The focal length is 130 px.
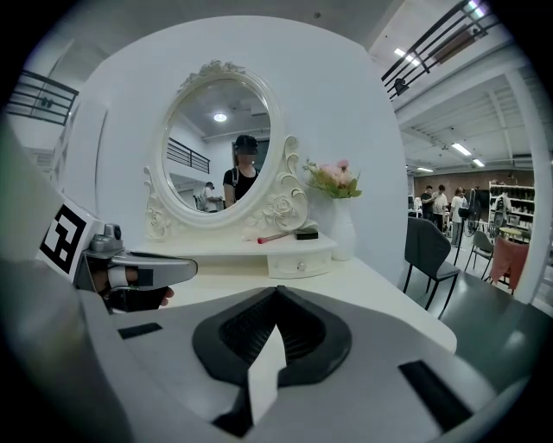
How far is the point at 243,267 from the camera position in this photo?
0.41m

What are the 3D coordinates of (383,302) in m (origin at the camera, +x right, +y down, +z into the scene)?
(0.207, 0.158, 0.189)

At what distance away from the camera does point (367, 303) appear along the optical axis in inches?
7.87

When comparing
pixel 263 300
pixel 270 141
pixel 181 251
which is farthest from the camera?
pixel 270 141

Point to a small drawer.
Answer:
[298,264]

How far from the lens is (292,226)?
0.42 m

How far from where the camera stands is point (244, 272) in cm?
37.4

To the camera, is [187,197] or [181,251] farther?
[187,197]

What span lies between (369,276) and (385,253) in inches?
14.16

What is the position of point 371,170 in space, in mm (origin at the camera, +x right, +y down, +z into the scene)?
(393, -211, 453)

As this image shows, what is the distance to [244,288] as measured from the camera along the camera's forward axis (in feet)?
0.98

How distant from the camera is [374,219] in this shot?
0.48m

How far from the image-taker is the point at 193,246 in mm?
378

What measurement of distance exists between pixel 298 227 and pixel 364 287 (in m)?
0.25

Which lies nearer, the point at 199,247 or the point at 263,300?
the point at 263,300

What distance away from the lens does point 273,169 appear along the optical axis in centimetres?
39.0

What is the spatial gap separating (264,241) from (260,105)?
491 millimetres

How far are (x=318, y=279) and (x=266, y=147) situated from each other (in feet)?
1.41
